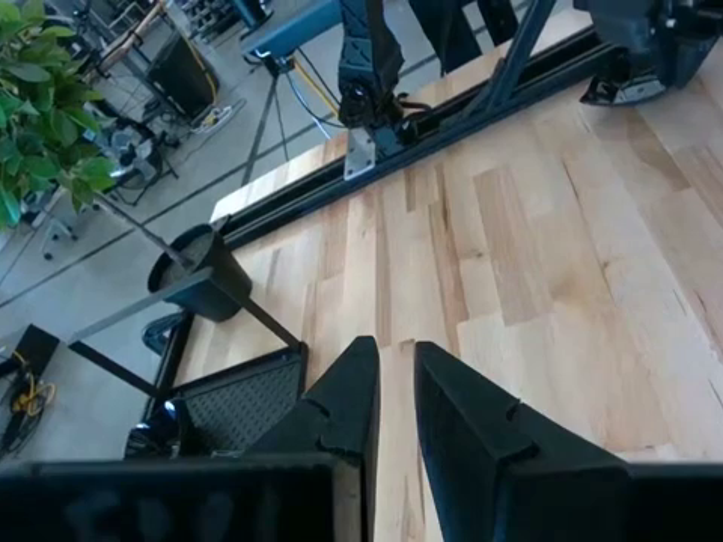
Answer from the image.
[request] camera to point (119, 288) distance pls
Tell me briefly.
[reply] It's about 310.6 centimeters away.
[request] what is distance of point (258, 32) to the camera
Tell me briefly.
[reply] Its depth is about 97.4 centimeters.
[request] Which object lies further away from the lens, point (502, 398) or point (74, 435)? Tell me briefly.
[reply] Looks like point (74, 435).
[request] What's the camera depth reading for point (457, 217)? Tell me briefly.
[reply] 54.5 centimeters.
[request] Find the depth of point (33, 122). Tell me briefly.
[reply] About 43.5 centimeters from the camera.
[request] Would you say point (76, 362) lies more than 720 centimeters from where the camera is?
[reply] no
